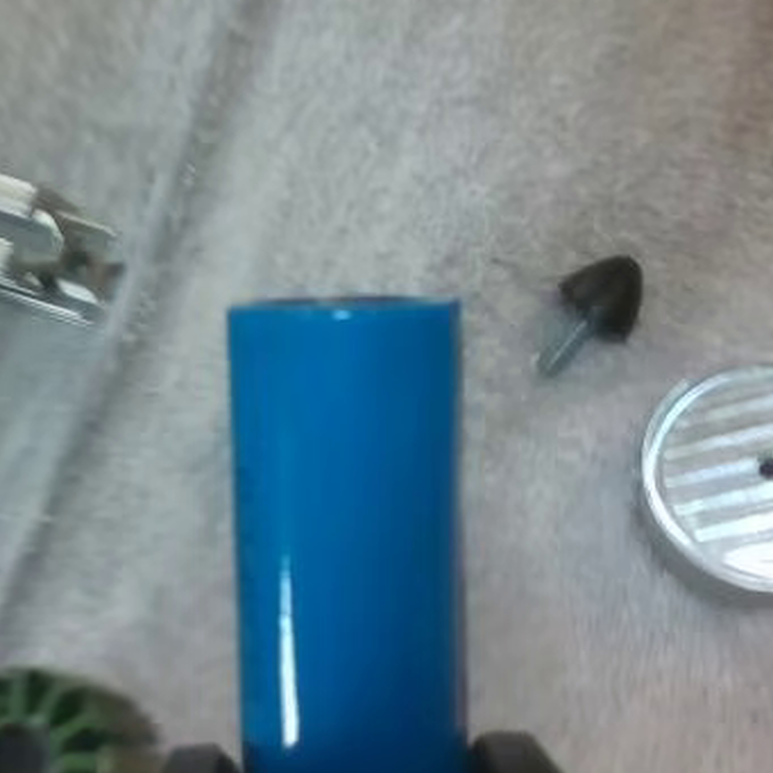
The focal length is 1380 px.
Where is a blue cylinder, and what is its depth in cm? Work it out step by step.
Position in the image: (345, 384)
Edge pixels: (240, 621), (460, 618)
Span in the image = sqrt((460 - 240)^2 + (621 - 618)^2) = 220 px
Actual span ≈ 1.5 cm
Distance = focal length * actual span / span in the image = 1380 * 1.5 / 220 = 9.4 cm
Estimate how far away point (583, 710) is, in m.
0.294
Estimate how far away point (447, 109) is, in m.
0.335
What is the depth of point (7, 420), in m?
0.336
